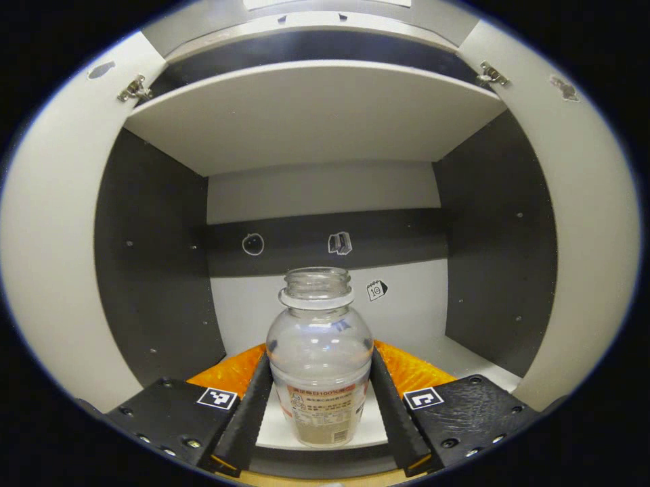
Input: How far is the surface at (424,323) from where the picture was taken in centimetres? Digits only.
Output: 39.0
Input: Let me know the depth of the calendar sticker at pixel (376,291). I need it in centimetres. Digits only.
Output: 39.1
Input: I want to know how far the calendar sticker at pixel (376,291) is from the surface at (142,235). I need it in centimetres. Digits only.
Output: 38.6
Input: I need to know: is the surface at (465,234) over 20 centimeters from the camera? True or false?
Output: True.
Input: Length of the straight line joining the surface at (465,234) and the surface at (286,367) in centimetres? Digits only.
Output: 35.3
